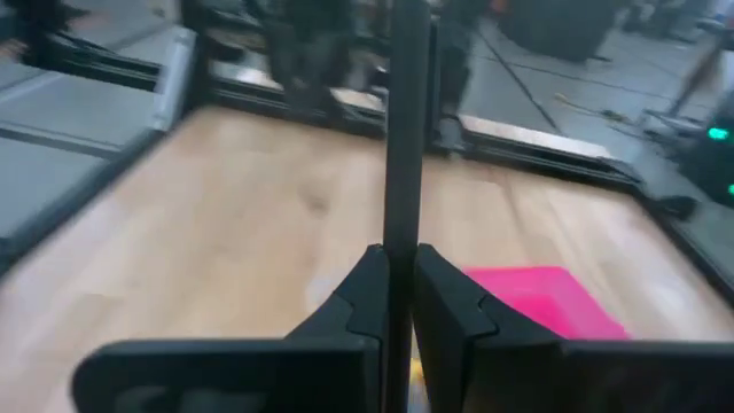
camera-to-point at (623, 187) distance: 24 inches
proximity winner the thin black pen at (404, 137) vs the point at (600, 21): the thin black pen at (404, 137)
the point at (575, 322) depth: 14 inches
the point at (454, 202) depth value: 20 inches
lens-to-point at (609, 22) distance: 152 inches
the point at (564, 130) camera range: 130 inches
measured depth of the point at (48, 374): 10 inches
